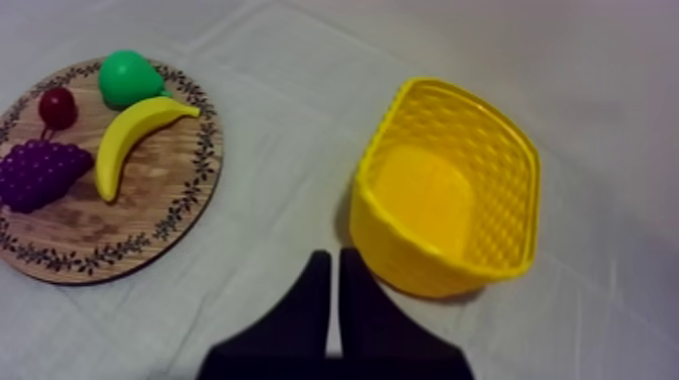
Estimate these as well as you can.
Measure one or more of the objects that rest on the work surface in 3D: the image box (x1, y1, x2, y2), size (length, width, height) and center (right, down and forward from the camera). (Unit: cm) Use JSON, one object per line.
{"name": "yellow plastic basket", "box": [350, 79, 540, 297], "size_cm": [22.2, 18.3, 10.9], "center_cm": [11.0, 0.2, 40.2]}

